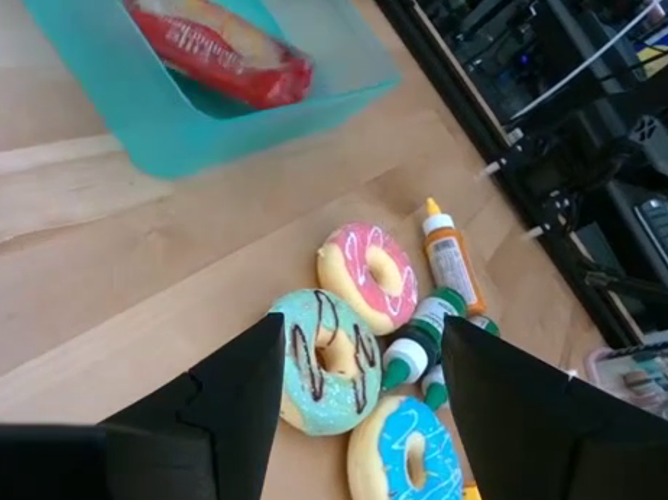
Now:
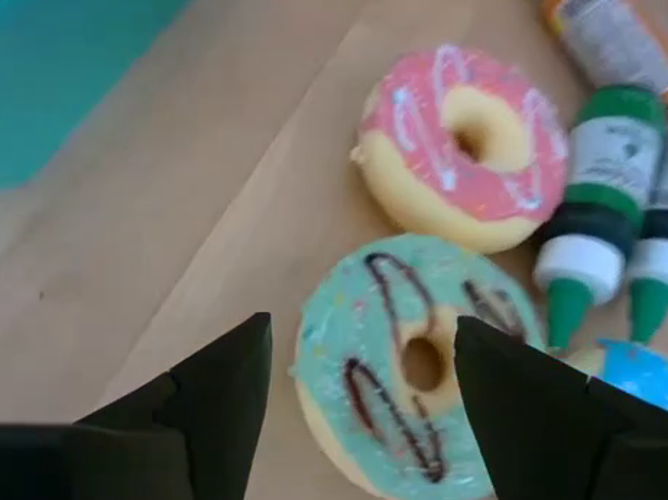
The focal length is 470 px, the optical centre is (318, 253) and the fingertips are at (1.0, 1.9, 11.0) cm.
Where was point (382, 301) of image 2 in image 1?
[317, 310]
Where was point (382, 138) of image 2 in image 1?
[337, 248]
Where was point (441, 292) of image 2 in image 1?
[344, 322]
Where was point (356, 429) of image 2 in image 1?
[289, 355]
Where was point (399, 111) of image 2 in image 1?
[349, 241]
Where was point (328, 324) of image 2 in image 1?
[290, 306]
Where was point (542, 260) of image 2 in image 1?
[392, 346]
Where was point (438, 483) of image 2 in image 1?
[316, 401]
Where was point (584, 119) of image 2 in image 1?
[430, 296]
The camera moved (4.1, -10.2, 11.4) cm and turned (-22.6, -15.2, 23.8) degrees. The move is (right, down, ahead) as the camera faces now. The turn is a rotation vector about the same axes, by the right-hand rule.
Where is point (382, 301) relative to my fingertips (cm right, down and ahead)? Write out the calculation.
In image 1: (317, 310)
Lens distortion: small
Corrected for the turn = (317, 310) rotated by (22.6, 15.2, -23.8) degrees = (429, 92)
Disparity in y = 92 − 301 = -209 px
Pixels from centre = 92 − 253 = -161 px
Depth = (focal length × move down − pixels from centre × move ahead) ÷ disparity = (470 × (-10.2) − (-161) × 11.4) ÷ (-209) = (-4794 − (-1835.4)) ÷ (-209) = -2958.6 ÷ (-209) = 14.2 cm
Right of the camera = (x − centre x) × depth ÷ focal length = (382 − 318) × 14.2 ÷ 470 = 1.9 cm
Down from the camera = (y − centre y) × depth ÷ focal length = (301 − 253) × 14.2 ÷ 470 = 1.5 cm
Offset = (right, down, depth) − fingertips = (1.9, 1.5, 14.2) − (1.0, 1.9, 11.0) = (0.9, -0.4, 3.2) cm
Between the fingers? no
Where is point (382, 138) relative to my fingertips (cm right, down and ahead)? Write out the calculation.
In image 1: (337, 248)
Lens distortion: small
Corrected for the turn = (337, 248) rotated by (22.6, 15.2, -23.8) degrees = (425, 14)
Disparity in y = 14 − 138 = -124 px
Pixels from centre = 14 − 253 = -239 px
Depth = (focal length × move down − pixels from centre × move ahead) ÷ disparity = (470 × (-10.2) − (-239) × 11.4) ÷ (-124) = (-4794 − (-2724.6)) ÷ (-124) = -2069.4 ÷ (-124) = 16.7 cm
Right of the camera = (x − centre x) × depth ÷ focal length = (382 − 318) × 16.7 ÷ 470 = 2.3 cm
Down from the camera = (y − centre y) × depth ÷ focal length = (138 − 253) × 16.7 ÷ 470 = -4.1 cm
Offset = (right, down, depth) − fingertips = (2.3, -4.1, 16.7) − (1.0, 1.9, 11.0) = (1.3, -6.0, 5.7) cm
Between the fingers? no
